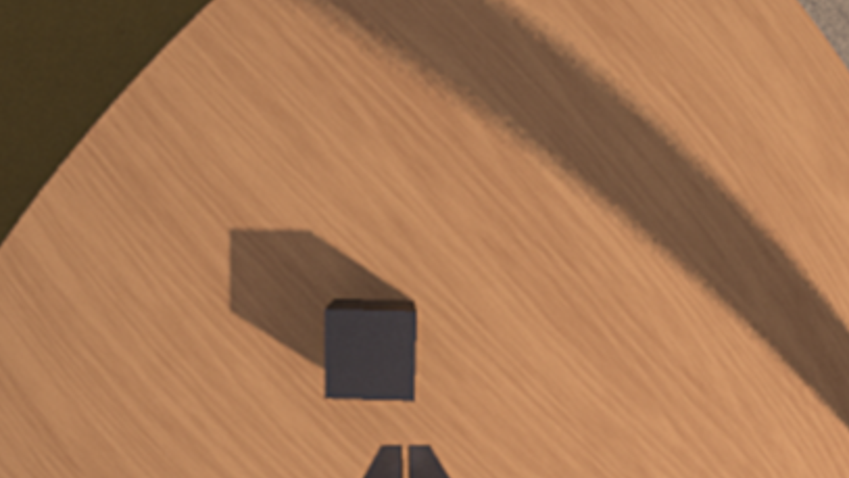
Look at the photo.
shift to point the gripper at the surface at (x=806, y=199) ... Right: 23.2 cm / up: 5.1 cm.
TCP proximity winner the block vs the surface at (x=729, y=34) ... The block.
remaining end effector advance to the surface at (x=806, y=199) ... 15.8 cm.
